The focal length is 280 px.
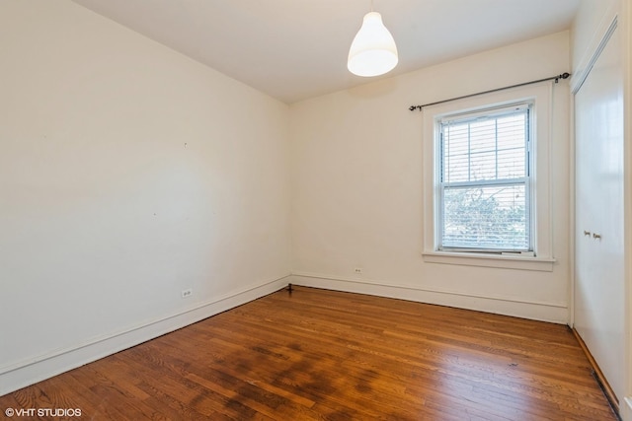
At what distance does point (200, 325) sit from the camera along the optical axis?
2967 millimetres

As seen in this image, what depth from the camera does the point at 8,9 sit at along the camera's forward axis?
1.93m

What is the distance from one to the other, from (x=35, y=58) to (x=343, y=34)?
245 cm

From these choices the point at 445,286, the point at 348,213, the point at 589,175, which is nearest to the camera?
the point at 589,175

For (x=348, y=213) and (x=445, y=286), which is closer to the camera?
(x=445, y=286)

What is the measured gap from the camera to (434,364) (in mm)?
2113

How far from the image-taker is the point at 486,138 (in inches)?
126

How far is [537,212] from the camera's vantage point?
9.45 feet

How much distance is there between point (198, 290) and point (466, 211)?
319cm

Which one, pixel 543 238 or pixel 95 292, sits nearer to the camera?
pixel 95 292

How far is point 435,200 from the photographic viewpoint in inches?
135

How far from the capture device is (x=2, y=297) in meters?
1.88

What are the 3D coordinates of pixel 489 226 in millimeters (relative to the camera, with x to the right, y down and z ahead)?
(1948, 178, 3191)

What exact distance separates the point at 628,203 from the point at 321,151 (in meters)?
3.29

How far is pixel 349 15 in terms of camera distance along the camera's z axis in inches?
96.7

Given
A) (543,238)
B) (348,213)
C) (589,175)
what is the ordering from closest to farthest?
(589,175)
(543,238)
(348,213)

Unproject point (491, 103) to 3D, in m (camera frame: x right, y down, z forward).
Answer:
(1.90, -1.17, 3.08)

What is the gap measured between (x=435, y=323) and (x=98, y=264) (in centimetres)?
313

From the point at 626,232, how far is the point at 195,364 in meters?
2.87

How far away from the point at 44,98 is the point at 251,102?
87.1 inches

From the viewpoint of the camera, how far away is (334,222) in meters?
4.18

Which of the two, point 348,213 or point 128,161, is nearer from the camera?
point 128,161

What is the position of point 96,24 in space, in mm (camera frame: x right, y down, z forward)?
(-1831, -1555, 2365)
